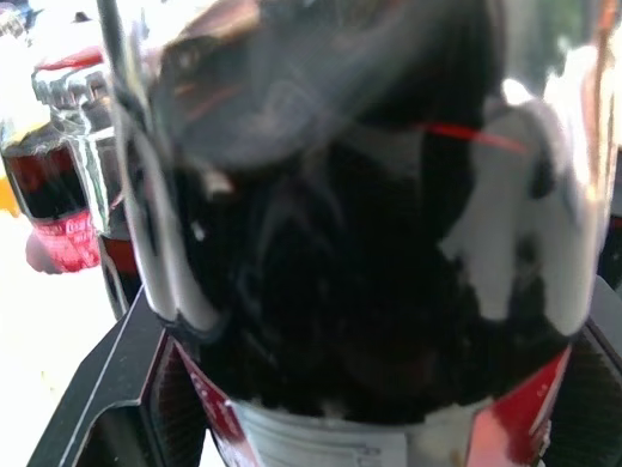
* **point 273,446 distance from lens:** 5.9 cm
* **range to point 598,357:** 6.3 cm
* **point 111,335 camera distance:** 6.5 cm
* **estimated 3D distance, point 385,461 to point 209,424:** 2.6 cm
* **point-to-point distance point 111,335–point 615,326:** 7.0 cm
